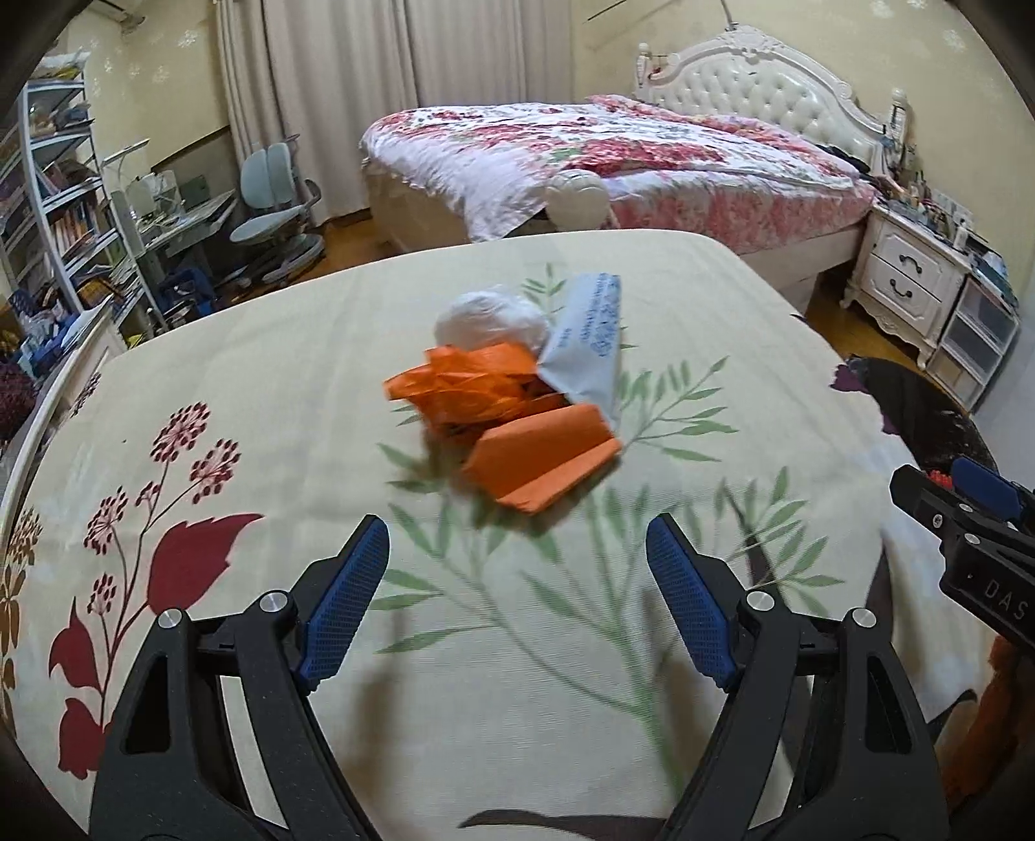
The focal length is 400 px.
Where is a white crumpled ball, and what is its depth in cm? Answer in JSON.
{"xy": [489, 321], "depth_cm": 17.6}
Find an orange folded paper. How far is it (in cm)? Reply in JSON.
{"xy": [541, 457], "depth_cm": 14.8}
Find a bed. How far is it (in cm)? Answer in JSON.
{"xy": [621, 156], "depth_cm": 57.2}
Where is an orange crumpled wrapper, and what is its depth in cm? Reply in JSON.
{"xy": [473, 385], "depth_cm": 14.4}
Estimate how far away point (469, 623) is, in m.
0.12
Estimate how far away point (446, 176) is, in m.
0.71
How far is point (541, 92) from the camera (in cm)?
232.6
